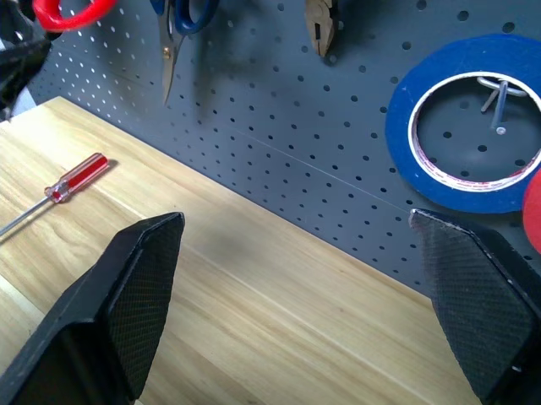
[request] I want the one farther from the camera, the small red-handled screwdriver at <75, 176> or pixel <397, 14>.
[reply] The small red-handled screwdriver at <75, 176>.
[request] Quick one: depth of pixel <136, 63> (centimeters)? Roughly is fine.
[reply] 42cm.
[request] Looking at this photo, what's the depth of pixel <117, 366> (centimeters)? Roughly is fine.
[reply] 6cm.
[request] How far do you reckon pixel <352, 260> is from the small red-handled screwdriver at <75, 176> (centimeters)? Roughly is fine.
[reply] 36cm.
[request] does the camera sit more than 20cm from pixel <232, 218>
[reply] Yep.
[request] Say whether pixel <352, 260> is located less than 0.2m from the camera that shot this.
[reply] Nope.
